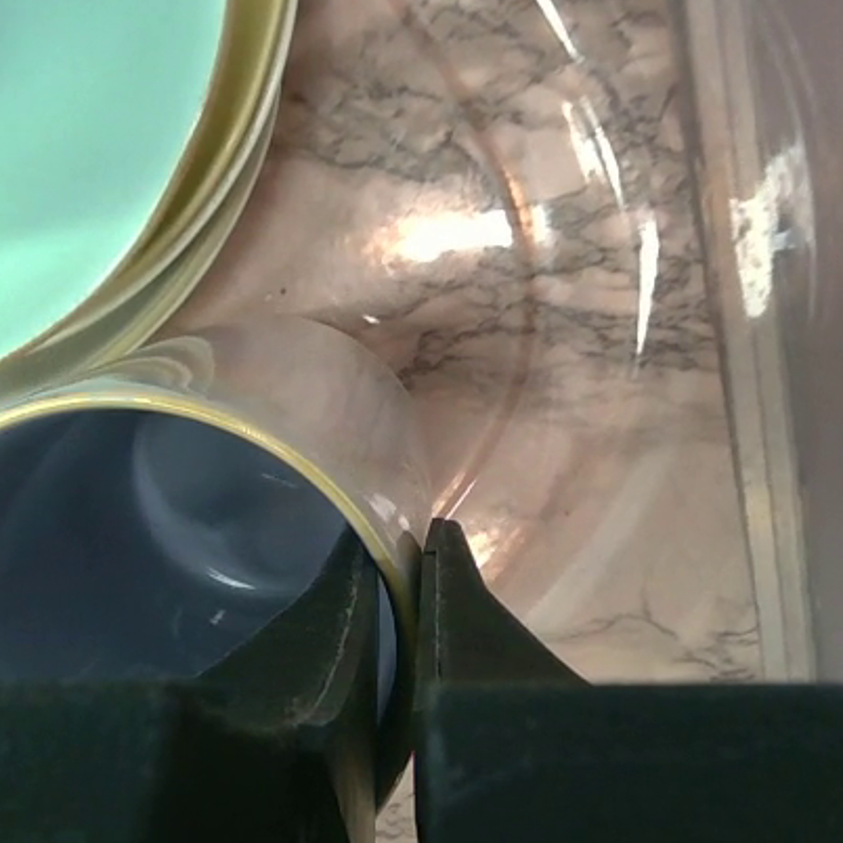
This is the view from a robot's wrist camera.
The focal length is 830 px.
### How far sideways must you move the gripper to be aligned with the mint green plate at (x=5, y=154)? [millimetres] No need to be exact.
87 mm to the left, more or less.

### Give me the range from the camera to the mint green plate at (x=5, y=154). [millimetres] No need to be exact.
The mint green plate at (x=5, y=154) sits about 176 mm away.

